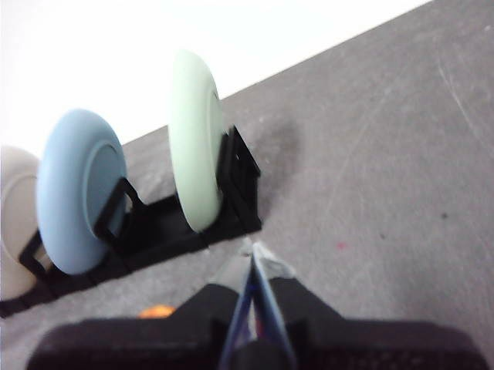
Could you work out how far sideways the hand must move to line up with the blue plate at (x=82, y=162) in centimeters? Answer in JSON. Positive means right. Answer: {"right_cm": -18.0}
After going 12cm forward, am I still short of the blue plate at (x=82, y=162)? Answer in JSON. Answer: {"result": true}
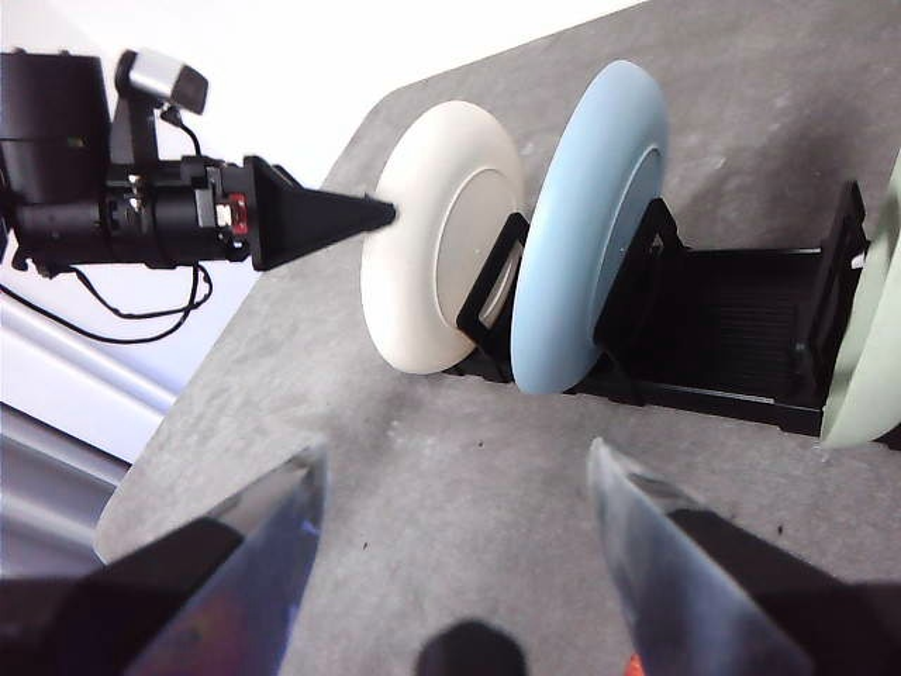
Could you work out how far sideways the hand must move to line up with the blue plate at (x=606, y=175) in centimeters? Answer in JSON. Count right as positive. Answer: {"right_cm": 6.8}
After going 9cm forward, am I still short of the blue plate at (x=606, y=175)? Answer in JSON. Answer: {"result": true}
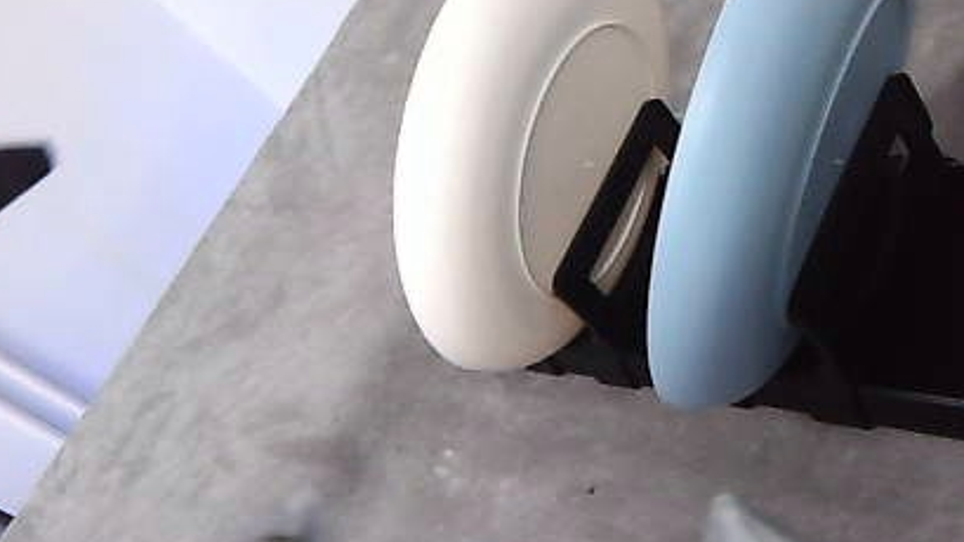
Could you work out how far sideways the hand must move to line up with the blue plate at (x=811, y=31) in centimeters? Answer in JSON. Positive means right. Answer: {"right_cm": 8.1}
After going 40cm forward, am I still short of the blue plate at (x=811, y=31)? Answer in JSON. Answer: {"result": false}
